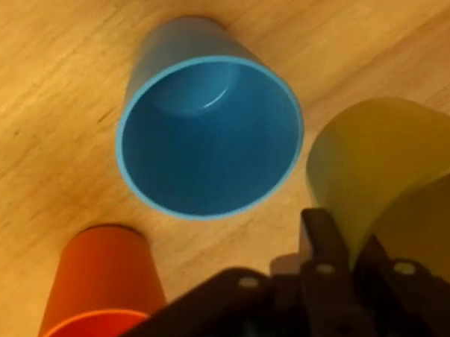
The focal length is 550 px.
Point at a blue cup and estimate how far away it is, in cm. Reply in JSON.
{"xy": [210, 133], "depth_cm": 28.7}
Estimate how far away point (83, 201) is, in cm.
32.7
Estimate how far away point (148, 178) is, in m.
0.238
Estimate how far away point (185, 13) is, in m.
0.276
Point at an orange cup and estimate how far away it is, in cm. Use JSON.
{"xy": [107, 293], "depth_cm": 27.8}
